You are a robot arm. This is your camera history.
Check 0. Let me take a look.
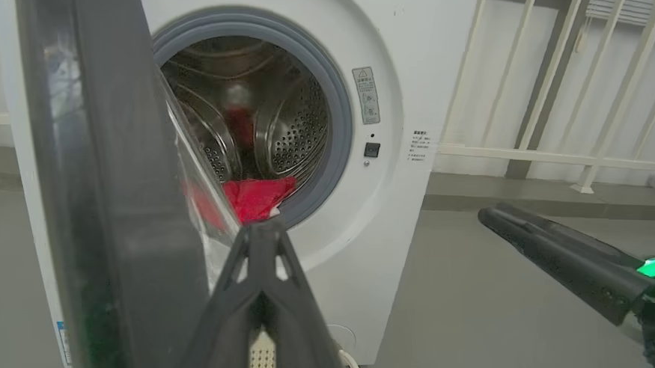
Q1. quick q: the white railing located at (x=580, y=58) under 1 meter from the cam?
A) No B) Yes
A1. A

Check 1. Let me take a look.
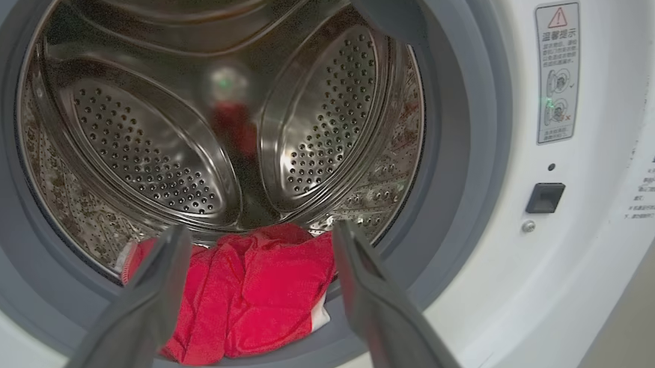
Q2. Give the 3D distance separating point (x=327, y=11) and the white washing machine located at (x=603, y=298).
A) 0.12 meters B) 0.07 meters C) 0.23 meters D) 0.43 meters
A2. D

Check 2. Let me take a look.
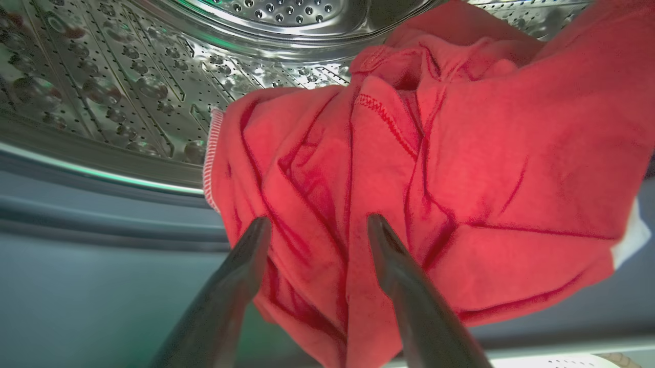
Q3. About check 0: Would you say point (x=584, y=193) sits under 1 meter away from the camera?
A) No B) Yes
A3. A

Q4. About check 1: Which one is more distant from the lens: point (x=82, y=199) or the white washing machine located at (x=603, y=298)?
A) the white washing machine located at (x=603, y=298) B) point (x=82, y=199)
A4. B

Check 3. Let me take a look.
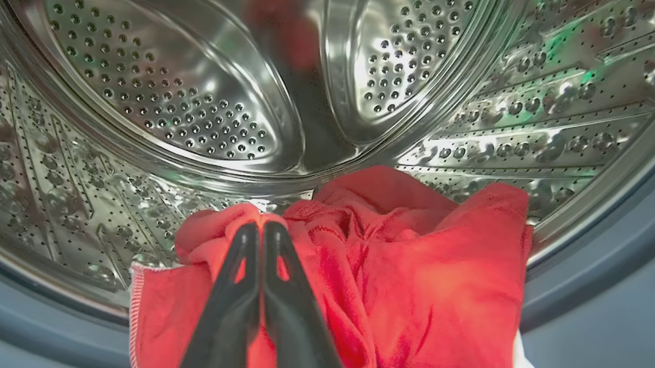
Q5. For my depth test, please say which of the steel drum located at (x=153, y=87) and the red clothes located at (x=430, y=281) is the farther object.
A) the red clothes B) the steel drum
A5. B

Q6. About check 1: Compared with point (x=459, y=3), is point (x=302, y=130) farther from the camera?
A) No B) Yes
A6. B

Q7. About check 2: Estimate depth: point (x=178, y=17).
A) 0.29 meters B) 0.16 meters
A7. A

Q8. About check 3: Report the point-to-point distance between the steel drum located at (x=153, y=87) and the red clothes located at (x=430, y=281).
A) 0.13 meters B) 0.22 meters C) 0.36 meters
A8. C

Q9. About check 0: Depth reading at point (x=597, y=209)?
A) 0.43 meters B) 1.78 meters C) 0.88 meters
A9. B

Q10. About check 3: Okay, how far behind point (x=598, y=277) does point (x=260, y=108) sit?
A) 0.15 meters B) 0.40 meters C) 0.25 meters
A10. C

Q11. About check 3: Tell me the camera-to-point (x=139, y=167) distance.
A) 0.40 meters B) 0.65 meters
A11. A

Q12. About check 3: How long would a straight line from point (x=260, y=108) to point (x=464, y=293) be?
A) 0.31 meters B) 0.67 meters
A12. A

